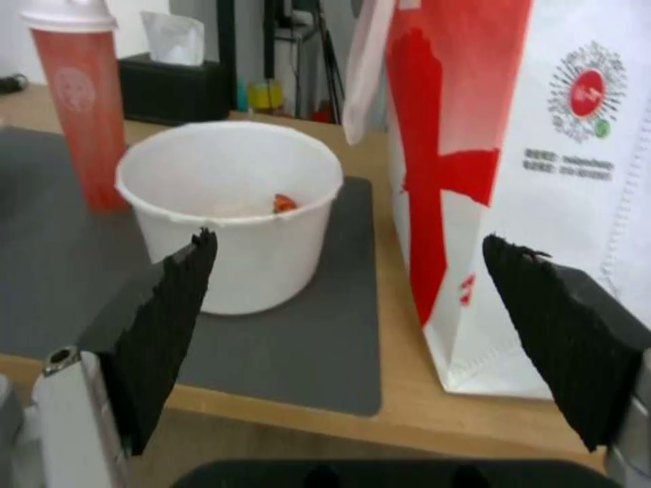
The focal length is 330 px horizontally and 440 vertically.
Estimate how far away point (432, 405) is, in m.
0.28
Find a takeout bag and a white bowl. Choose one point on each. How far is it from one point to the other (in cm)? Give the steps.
Takeout bag: pixel (519, 99), depth ≈ 20.4 cm
White bowl: pixel (193, 175), depth ≈ 44.1 cm
Offset across the image ≈ 29.8 cm
Depth offset = 44.1 − 20.4 = 23.7 cm
Total distance = √(offset across the image² + depth offset²) = √(29.8² + 23.7²) = 38.1 cm
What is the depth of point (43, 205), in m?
0.47
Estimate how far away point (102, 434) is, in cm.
6.2
